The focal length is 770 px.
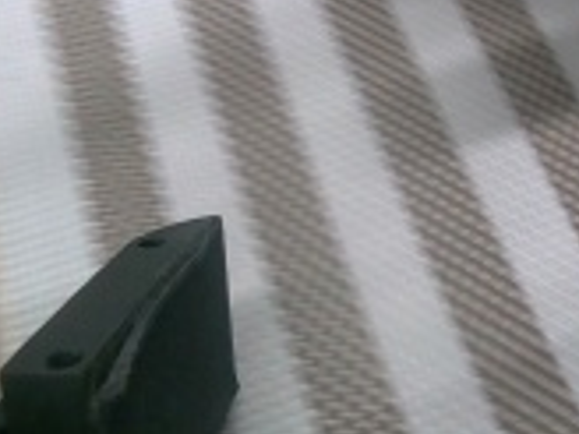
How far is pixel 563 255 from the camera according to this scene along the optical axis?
0.358 ft

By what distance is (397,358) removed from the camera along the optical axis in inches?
4.14

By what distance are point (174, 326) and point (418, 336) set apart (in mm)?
41

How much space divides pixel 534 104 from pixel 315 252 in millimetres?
44

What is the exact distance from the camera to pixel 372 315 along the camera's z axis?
10.8cm

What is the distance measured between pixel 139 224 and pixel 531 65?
0.224ft

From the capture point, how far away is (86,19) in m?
0.139

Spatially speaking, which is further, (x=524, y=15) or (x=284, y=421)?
(x=524, y=15)

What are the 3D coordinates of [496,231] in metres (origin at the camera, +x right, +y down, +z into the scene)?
(0.031, 0.002, 0.112)

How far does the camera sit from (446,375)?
103 millimetres

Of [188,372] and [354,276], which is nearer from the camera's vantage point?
[188,372]

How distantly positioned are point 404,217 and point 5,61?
0.239 ft

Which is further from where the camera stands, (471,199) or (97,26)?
(97,26)

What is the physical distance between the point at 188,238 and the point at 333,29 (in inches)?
2.36

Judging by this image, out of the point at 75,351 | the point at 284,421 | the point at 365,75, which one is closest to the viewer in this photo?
the point at 75,351

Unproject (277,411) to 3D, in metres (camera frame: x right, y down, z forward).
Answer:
(-0.001, 0.026, 0.104)

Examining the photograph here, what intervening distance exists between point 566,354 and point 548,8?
0.063 m

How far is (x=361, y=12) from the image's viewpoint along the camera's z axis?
0.438 ft

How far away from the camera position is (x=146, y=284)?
0.254ft

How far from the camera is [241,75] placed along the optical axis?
0.130 metres

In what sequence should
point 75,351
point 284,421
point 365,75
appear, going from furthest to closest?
point 365,75 → point 284,421 → point 75,351

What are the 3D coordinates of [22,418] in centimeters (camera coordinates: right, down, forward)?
(-2.1, 1.6, 6.6)

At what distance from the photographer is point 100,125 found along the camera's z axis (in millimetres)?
129
